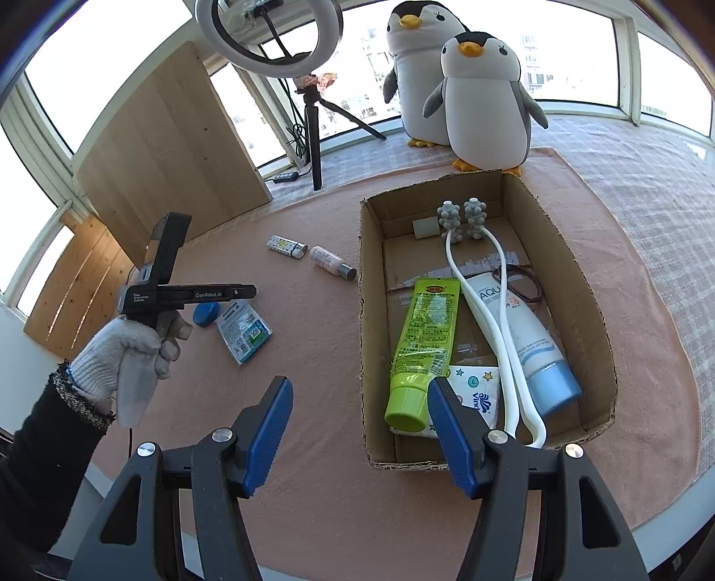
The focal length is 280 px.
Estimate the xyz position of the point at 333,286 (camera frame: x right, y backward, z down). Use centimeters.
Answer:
(-3.0, -32.2, -2.7)

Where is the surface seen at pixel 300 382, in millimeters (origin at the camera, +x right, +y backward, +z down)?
(-59, -269, 74)

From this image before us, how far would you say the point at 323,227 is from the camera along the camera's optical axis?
392 mm

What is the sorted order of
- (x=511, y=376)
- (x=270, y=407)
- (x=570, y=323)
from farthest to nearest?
1. (x=570, y=323)
2. (x=511, y=376)
3. (x=270, y=407)

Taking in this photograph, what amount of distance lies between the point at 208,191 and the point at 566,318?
645 mm

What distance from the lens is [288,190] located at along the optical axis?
51.4cm

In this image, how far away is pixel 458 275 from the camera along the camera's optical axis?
23.8 cm

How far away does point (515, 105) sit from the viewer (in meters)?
0.232

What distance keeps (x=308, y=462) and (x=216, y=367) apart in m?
0.186

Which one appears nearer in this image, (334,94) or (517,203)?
(517,203)

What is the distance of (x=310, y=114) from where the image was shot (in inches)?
15.52

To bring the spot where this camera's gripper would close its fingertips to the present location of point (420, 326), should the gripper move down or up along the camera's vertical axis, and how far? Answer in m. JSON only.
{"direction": "up", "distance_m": 0.024}

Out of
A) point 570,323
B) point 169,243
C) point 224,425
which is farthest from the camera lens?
point 224,425

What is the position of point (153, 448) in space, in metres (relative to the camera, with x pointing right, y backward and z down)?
(-0.062, -0.059, 0.042)

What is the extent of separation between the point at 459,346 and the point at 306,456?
170 millimetres

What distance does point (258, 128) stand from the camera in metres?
0.499

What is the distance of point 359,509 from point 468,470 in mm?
173

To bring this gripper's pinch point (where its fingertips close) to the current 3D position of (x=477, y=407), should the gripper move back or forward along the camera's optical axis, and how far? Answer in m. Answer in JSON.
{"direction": "forward", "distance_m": 0.037}

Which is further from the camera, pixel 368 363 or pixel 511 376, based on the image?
pixel 368 363

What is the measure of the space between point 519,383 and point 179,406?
15.73 inches

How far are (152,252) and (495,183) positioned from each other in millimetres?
383

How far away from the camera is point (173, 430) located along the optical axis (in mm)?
295

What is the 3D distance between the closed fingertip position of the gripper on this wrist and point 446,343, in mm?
93

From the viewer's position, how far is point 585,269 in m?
0.214

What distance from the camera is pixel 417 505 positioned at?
0.566 ft

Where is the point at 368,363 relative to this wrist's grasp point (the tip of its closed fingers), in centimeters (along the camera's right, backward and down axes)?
(0.5, -6.0, 0.1)

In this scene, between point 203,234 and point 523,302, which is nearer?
point 523,302
